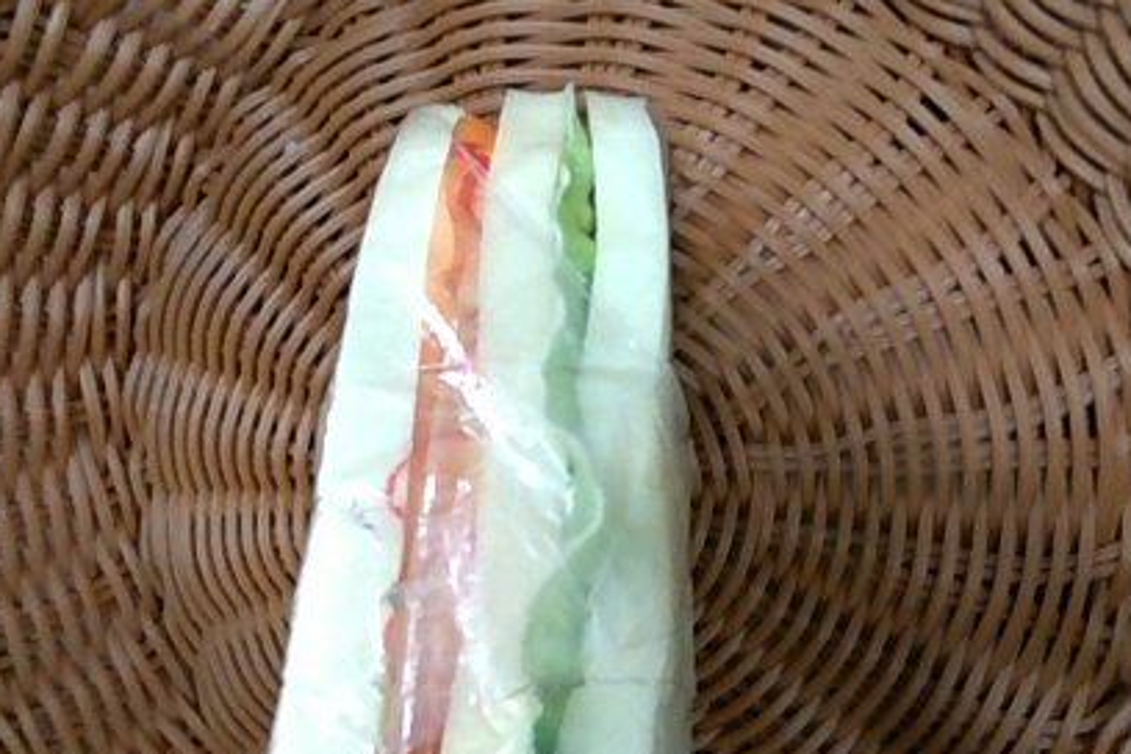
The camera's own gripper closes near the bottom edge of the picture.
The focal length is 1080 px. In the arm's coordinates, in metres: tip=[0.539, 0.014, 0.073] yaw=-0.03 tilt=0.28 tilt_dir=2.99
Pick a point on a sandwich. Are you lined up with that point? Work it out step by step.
Sandwich: pixel (486, 655)
Going straight down, the gripper lands at: (513, 734)
Offset right in the image ≈ 0.006 m (measured in the arm's xy plane; from this camera angle, the point appears left of the landing spot)
Offset up in the image ≈ 0.023 m
Image right, in the arm's axes = (cos(yaw), sin(yaw)) = (cos(-0.03), sin(-0.03)) = (1.000, -0.030)
Image up, in the arm's axes = (-sin(yaw), cos(yaw)) = (0.030, 1.000)
Move = offset right × image right + offset up × image up = 0.006 × (1.000, -0.030) + 0.023 × (0.030, 1.000) = (0.007, 0.023) m
New position = tip + move = (0.539, 0.014) + (0.007, 0.023) = (0.546, 0.037) m
Distance to move = √(0.007² + 0.023²) = 0.024 m
Lined up (within 0.02 m)? 0.024 ≥ 0.02, so no
